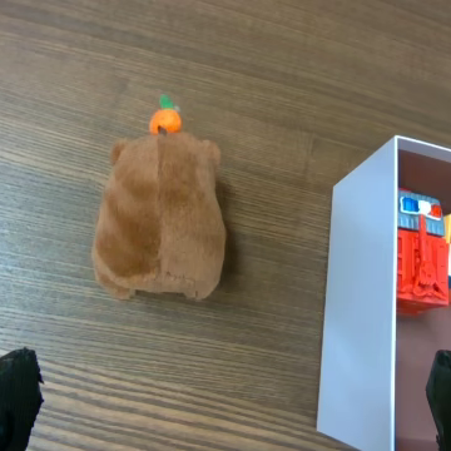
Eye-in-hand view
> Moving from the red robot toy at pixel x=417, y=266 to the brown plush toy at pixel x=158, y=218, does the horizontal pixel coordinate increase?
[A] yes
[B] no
[B] no
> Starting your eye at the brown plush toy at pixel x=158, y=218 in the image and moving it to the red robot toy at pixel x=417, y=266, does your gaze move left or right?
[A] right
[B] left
[A] right
